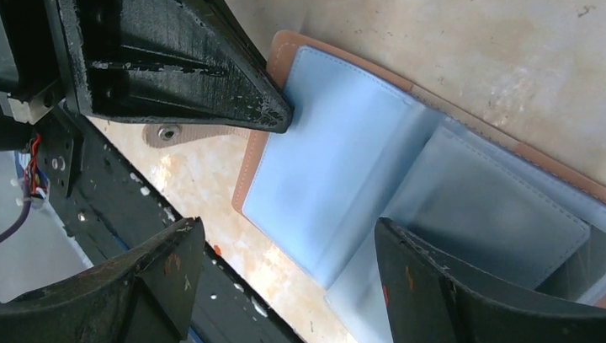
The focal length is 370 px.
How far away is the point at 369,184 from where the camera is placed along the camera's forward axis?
0.486 ft

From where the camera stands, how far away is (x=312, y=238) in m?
0.170

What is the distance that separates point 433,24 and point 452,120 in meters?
0.036

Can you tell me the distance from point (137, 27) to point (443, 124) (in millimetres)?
115

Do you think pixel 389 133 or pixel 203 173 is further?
pixel 203 173

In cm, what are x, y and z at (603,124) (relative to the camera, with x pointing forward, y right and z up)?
(11.2, 9.2, 1.4)

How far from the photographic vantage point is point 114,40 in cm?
12.9

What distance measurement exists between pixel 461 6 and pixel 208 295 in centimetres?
21.3

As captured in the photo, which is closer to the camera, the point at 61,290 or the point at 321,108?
the point at 61,290

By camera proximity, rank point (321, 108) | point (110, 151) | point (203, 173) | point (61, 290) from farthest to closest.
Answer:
point (110, 151)
point (203, 173)
point (321, 108)
point (61, 290)

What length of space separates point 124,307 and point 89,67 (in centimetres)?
8.8

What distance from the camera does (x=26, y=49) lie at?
0.116 m

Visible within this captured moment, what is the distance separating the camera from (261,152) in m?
0.179

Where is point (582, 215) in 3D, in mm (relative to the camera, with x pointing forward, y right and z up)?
(109, 84, -13)

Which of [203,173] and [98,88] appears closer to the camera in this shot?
[98,88]

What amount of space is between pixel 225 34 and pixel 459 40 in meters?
0.085

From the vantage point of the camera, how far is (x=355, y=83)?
0.143 m

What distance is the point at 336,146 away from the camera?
0.154 m

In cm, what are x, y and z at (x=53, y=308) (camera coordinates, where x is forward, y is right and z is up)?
(6.1, -4.3, -2.3)

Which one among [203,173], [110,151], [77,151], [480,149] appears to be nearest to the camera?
[480,149]

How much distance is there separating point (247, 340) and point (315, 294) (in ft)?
0.215

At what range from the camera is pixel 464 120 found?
13.5cm

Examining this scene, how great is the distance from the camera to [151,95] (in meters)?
0.145
